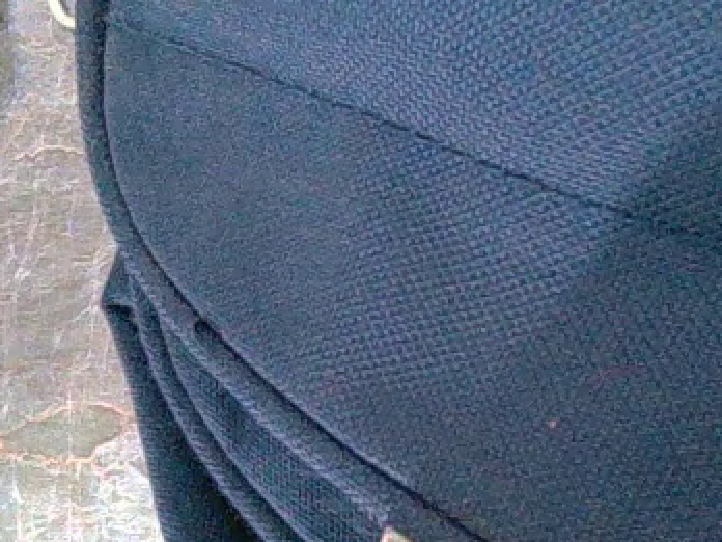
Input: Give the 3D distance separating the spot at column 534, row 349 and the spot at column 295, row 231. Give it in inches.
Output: 1.4 in
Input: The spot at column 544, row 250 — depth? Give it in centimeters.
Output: 8.2 cm
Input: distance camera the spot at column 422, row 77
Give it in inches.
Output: 3.7 in
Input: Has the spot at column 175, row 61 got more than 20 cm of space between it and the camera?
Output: No
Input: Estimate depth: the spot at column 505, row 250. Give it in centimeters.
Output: 8.4 cm
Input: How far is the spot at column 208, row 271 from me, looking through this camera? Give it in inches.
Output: 4.4 in
